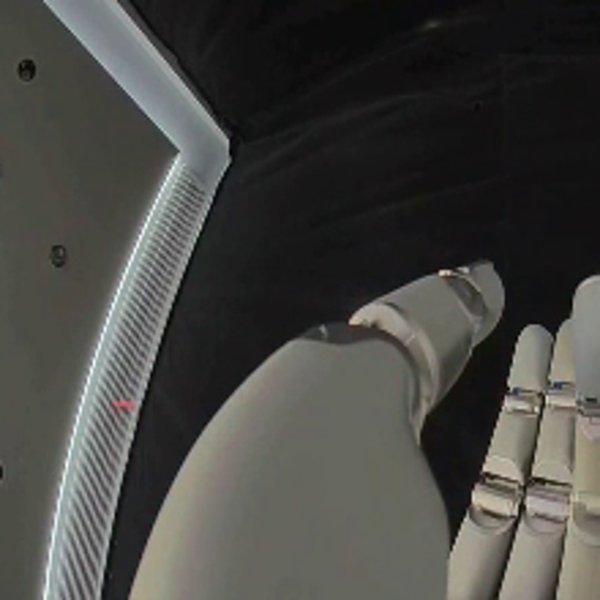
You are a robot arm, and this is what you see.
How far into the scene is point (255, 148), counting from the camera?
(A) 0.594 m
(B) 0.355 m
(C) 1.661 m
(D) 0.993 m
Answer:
(C)
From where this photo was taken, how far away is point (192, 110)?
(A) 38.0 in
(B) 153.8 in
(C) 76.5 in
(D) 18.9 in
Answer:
(C)
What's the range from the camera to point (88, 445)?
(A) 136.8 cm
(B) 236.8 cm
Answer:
(A)
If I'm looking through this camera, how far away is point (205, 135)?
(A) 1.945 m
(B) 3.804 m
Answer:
(A)
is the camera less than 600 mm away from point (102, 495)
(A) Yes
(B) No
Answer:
(B)
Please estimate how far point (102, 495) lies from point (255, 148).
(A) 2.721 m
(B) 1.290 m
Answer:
(B)
